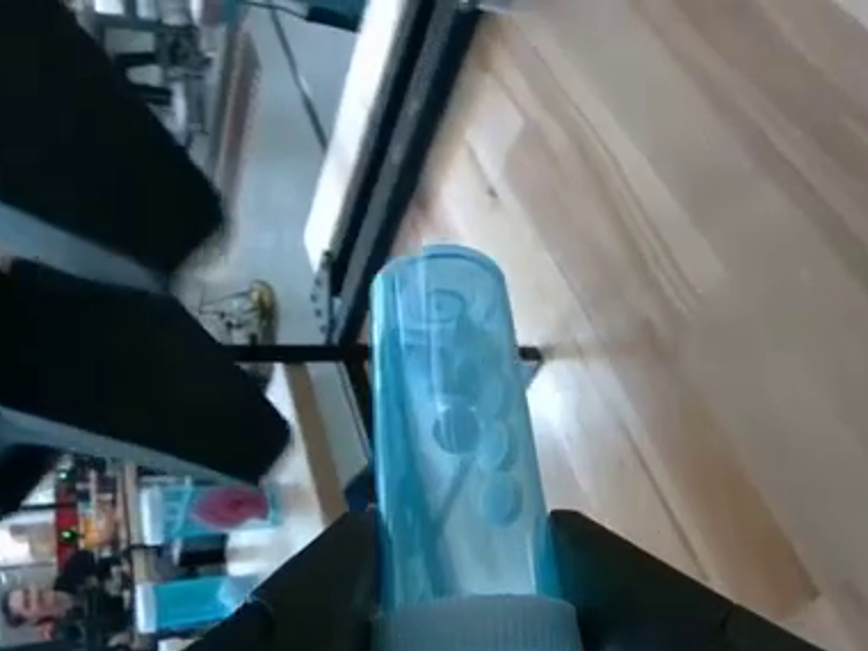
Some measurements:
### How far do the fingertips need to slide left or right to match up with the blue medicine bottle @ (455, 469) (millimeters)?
left 4 millimetres

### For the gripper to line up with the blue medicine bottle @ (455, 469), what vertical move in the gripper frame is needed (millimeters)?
up 16 millimetres

